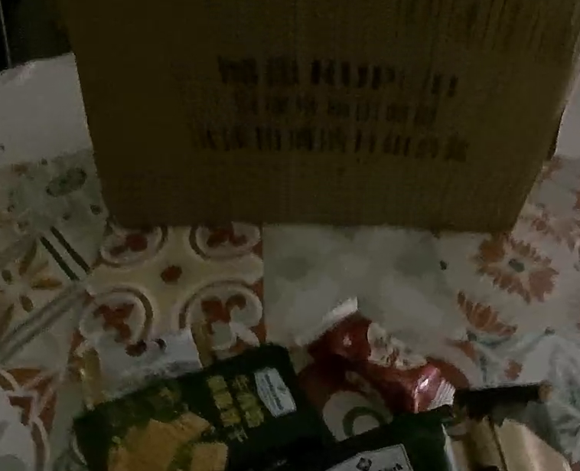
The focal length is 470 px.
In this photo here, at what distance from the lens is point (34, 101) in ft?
1.398

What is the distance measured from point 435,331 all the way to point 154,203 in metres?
0.153

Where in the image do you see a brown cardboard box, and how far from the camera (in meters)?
[322,89], 0.198 meters

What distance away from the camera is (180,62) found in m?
0.188

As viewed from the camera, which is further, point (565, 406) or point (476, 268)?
point (476, 268)

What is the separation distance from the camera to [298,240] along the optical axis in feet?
0.801

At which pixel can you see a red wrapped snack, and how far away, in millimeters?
(376,371), 162 millimeters

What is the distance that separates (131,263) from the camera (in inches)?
9.16

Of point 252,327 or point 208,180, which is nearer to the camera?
point 252,327

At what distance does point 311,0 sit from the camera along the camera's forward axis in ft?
0.560

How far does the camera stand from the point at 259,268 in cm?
22.9

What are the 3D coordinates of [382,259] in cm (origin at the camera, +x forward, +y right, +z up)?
(23.5, 4.6, -1.2)

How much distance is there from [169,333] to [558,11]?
8.57 inches

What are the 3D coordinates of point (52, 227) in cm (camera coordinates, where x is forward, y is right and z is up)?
(26.1, -14.3, 1.3)

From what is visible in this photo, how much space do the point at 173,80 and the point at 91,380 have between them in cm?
12.9

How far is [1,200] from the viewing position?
0.949 feet

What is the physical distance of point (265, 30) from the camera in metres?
0.180

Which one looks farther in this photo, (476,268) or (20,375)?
(476,268)

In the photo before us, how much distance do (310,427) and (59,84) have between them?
18.21 inches
